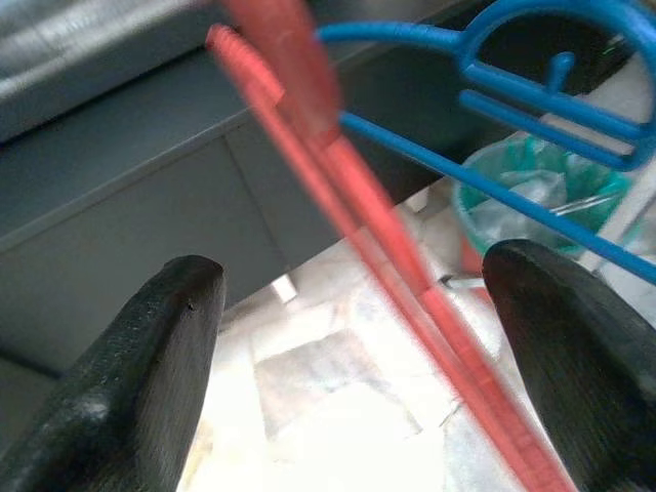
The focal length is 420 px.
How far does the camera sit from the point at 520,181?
0.754 metres

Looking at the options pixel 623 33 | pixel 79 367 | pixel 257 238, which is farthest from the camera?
pixel 257 238

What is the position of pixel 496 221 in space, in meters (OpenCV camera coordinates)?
(0.280, -0.039, 0.719)

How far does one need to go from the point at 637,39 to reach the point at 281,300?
816mm

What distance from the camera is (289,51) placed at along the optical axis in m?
0.068

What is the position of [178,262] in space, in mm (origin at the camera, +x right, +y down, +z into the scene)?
(-33, 4, 91)

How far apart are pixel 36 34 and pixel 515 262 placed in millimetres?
561

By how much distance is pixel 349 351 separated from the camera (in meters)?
0.815

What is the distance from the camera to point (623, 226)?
42.3cm

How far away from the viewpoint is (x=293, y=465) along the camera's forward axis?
72.3cm

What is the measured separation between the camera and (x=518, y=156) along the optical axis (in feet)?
2.384

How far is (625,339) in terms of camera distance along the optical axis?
62 millimetres

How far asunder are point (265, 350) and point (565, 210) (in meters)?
0.592

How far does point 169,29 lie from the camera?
49.6 centimetres

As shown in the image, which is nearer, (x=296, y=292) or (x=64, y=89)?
(x=64, y=89)

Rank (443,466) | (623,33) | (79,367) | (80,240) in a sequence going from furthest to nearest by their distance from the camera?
(443,466) → (80,240) → (623,33) → (79,367)

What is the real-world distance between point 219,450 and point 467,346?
0.773 m

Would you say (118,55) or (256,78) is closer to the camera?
(256,78)

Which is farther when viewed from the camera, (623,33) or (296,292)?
(296,292)

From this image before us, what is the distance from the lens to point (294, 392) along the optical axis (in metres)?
0.788

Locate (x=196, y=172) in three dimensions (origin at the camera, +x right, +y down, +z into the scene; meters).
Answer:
(-0.147, -0.077, 0.453)

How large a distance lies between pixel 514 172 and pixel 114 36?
641 millimetres

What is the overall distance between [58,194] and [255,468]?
56.0 centimetres
